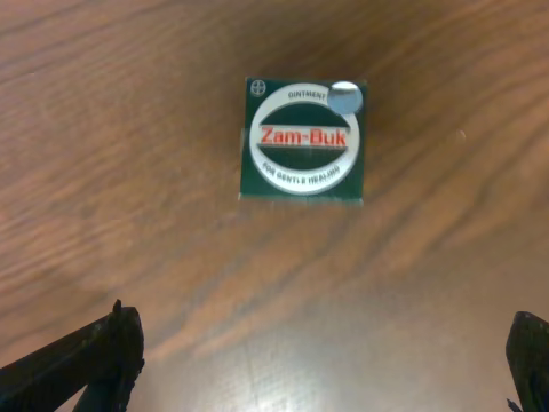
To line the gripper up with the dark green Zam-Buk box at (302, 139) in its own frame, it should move 0.4 in left and 0.9 in up.
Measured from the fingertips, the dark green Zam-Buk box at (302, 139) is 4.5 in away.
